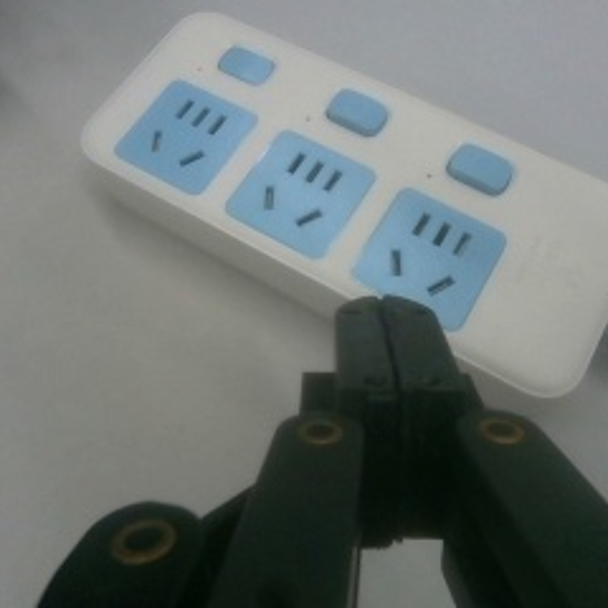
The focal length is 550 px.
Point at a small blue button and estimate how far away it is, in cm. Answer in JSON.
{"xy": [480, 168], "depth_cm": 16.2}
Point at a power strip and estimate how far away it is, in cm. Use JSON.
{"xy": [348, 191], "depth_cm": 16.3}
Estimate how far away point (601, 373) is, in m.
0.172
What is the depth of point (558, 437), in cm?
16.6
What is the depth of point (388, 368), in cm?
8.6
